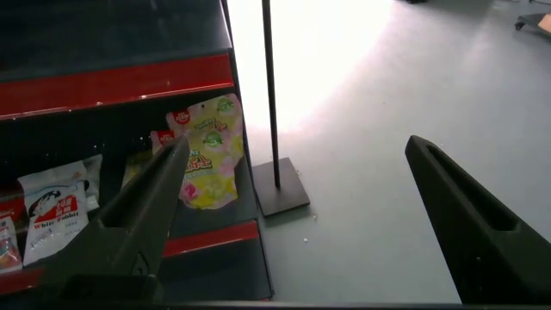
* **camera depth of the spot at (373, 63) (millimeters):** 2002
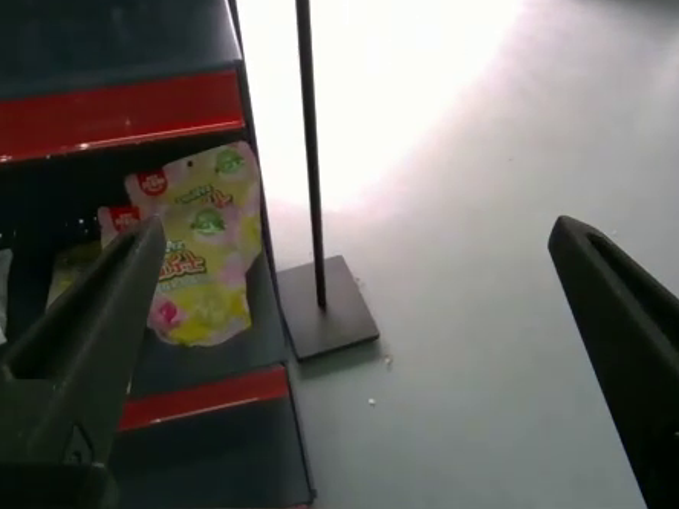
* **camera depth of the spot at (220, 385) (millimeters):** 645
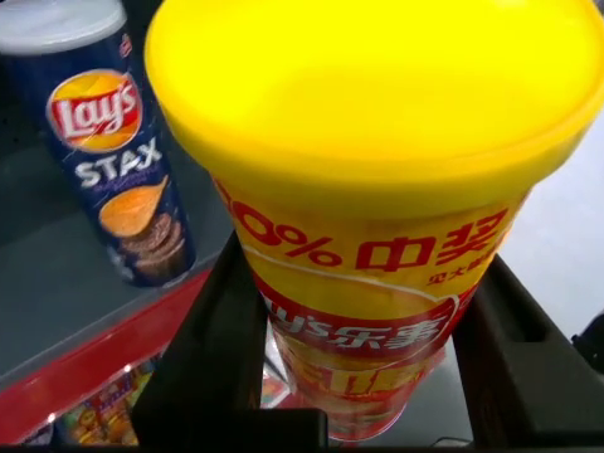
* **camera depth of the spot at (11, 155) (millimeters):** 481
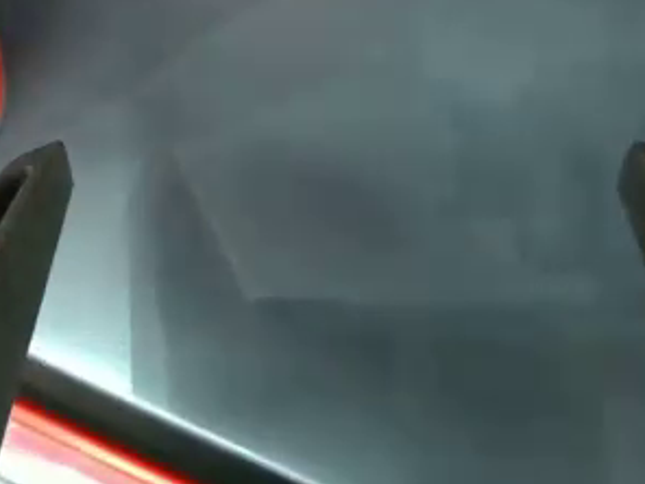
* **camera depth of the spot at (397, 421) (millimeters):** 145
